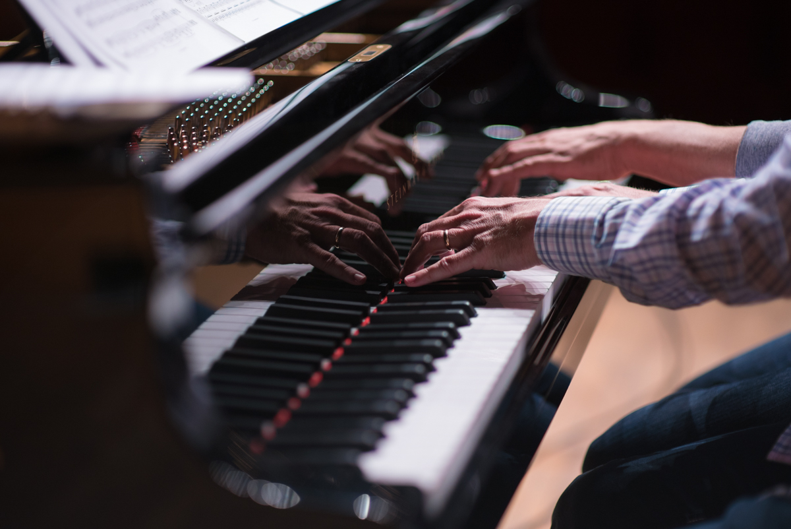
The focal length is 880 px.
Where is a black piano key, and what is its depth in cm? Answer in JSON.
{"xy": [325, 438], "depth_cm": 70.5}
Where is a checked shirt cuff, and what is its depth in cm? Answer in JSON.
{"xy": [577, 235], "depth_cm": 87.4}
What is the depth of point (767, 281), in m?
0.79
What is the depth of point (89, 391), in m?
0.70
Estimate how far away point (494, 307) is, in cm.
90.5
